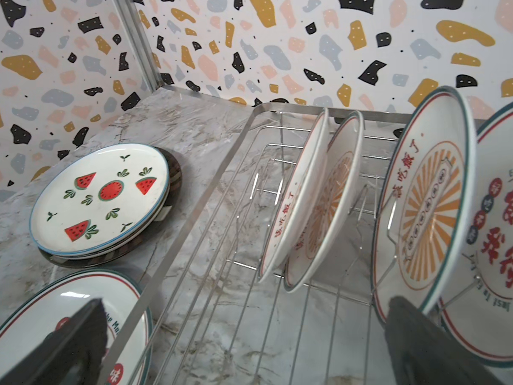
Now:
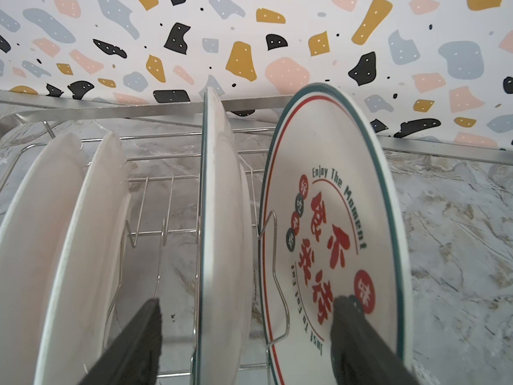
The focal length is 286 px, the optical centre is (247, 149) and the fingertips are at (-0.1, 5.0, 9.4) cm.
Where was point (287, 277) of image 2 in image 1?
[466, 265]
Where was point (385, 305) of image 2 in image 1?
out of view
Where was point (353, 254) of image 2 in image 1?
out of view
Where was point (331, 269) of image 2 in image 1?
out of view
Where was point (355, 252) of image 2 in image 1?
out of view
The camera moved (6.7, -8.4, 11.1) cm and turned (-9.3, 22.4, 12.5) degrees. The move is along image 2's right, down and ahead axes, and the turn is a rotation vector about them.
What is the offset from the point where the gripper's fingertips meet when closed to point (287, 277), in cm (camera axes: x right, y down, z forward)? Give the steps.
Same point in image 1: (466, 265)
Lens distortion: small
Corrected for the turn = (466, 265) rotated by (9.3, -22.4, -12.5) degrees = (330, 170)
Parallax in y = 170 − 277 = -107 px
Pixels from centre = 170 − 149 = 21 px
Depth = (focal length × move down − pixels from centre × move ahead) ÷ parallax = (286 × (-8.4) − 21 × 11.1) ÷ (-107) = (-2402.4 − 233.1) ÷ (-107) = -2635.5 ÷ (-107) = 24.6 cm
Right of the camera ≈ 3.4 cm
Down from the camera ≈ 10.3 cm
Offset = (right, down, depth) − fingertips = (3.4, 10.3, 24.6) − (-0.1, 5.0, 9.4) = (3.5, 5.3, 15.2) cm
Between the fingers? no
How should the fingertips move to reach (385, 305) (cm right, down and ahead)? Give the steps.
Same point in image 1: out of view, so can't triangulate
Depth by eye ≈ 11.7 cm
Right of the camera ≈ 5.7 cm
Down from the camera ≈ 6.0 cm
Offset = (right, down, depth) − fingertips = (5.7, 6.0, 11.7) − (-0.1, 5.0, 9.4) = (5.8, 1.0, 2.3) cm
Between the fingers? no
